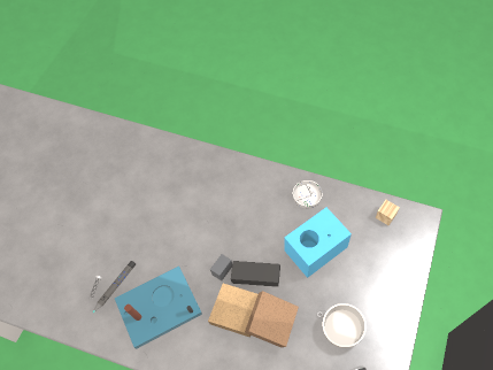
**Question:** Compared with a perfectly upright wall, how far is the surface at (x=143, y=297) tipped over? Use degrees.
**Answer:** About 90 degrees.

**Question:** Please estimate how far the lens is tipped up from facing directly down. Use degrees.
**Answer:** About 30 degrees.

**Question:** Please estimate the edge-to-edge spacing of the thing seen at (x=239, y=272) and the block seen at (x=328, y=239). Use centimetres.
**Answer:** About 3 cm.

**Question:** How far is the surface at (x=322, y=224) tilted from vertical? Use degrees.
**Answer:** About 90 degrees.

